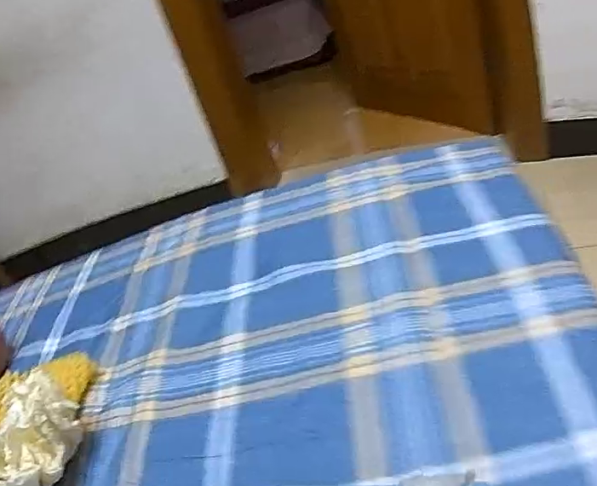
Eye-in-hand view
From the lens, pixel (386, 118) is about 2.1 m away.
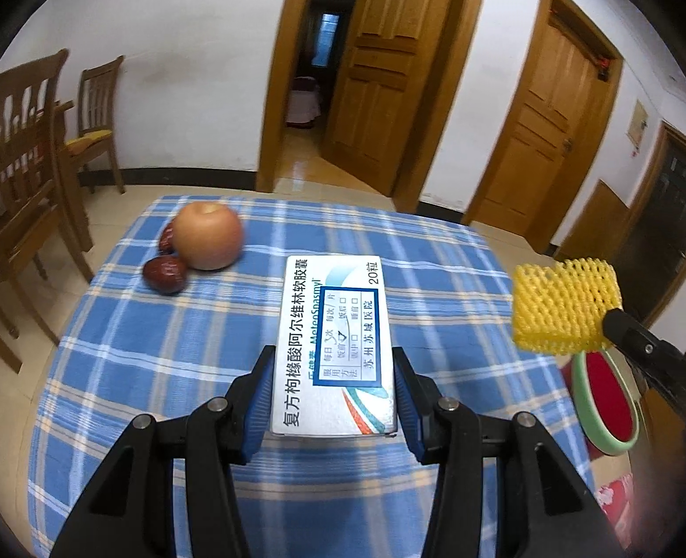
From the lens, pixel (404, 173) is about 1.6 m away.
